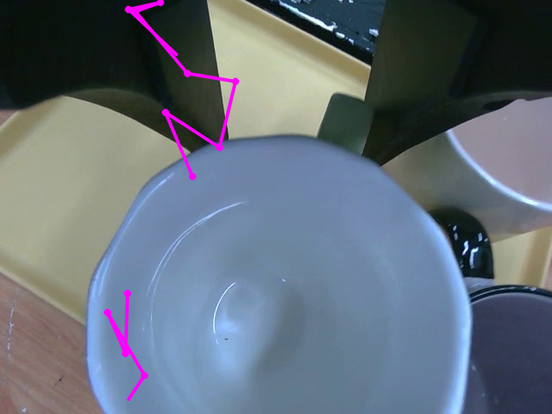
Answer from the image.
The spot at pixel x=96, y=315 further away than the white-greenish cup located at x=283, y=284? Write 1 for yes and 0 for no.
0
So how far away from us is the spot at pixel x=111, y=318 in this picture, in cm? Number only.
7.0
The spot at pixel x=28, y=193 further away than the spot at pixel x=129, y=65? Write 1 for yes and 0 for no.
1
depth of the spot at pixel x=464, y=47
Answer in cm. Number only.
6.1
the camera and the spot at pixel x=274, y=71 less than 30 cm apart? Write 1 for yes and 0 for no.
1
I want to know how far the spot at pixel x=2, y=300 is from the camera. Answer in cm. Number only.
16.8
